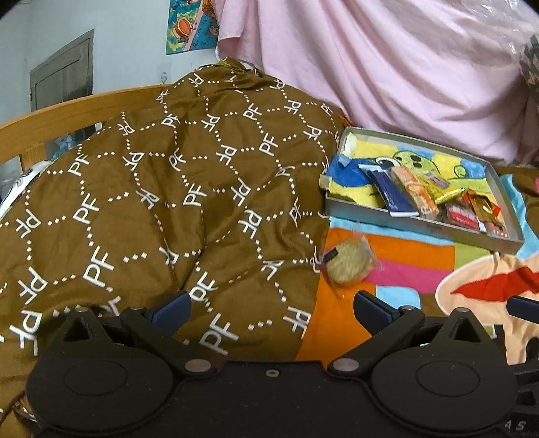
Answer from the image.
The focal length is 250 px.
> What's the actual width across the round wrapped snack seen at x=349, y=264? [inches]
approx. 2.5 inches
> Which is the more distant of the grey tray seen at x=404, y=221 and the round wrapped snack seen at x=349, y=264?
the grey tray
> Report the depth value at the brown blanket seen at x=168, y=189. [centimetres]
approx. 30.0 centimetres
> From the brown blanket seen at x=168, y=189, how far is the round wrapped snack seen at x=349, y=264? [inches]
approx. 9.4 inches
